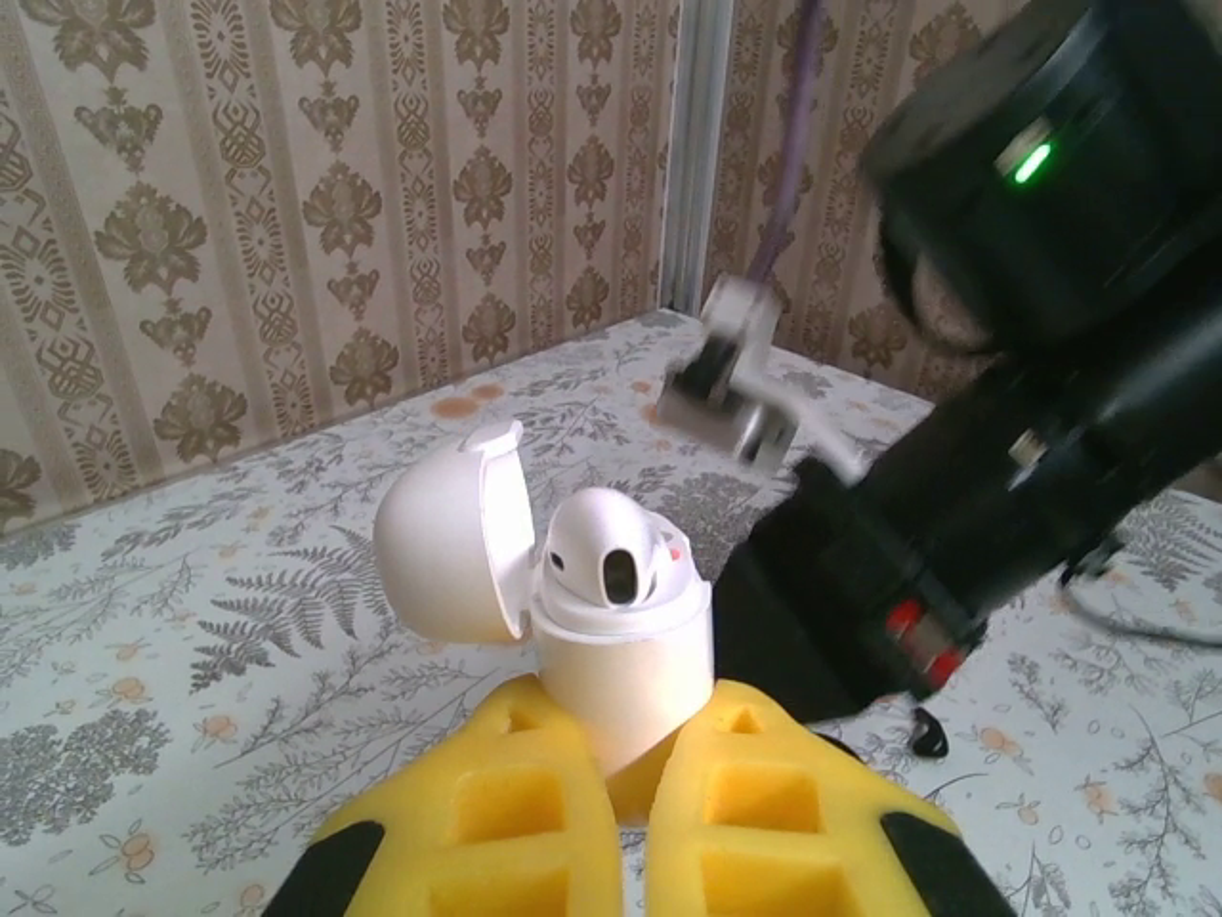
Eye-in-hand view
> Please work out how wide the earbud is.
0.5 in
